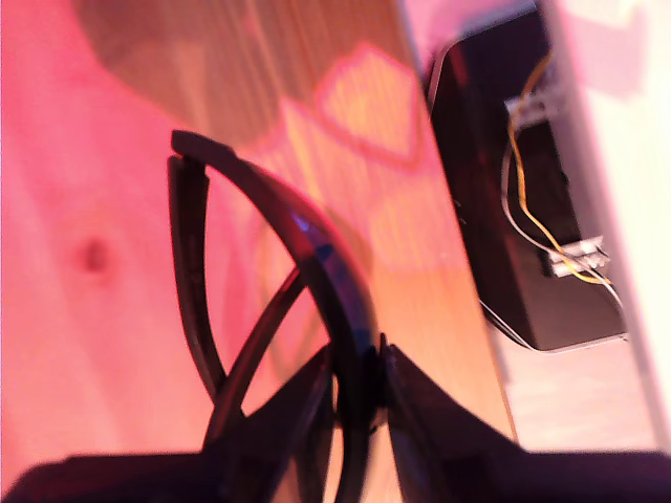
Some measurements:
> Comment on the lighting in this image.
Strong pink-red tint, with bright overexposed areas
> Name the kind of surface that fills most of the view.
A light wooden surface
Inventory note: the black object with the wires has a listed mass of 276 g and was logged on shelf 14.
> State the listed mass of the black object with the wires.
The listed mass of the black object with the wires is 276 g.
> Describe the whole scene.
A gripper with dark fingers holds what looks like a pair of dark-framed glasses above a wooden surface lit in pink and orange. Colored reflections and a shadow fall on the wood. At the right, a black object with yellow and white wires and metallic connectors is partly hidden by a pale edge.
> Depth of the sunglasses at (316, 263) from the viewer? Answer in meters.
0.107
